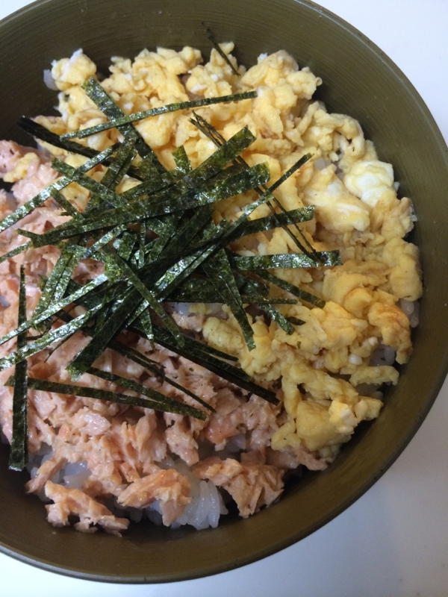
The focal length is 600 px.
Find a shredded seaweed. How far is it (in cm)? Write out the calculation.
Pixel: (21, 392)
Opposite edges: (18, 470), (22, 266)
Apparent span = sqrt((22 - 18)^2 + (470 - 266)^2) = 204 px
Physical span ≈ 5.2 cm
Depth = focal length * physical span / apparent span = 600 * 5.2 / 204 = 15.3 cm
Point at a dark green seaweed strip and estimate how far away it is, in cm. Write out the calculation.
Pixel: (162, 206)
Opposite edges: (34, 242), (267, 174)
Apparent span = sqrt((267 - 34)^2 + (242 - 174)^2) = 243 px
Physical span ≈ 6.2 cm
Depth = focal length * physical span / apparent span = 600 * 6.2 / 243 = 15.3 cm
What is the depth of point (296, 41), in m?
0.164
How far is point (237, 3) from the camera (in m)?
0.161
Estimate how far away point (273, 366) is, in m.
0.153
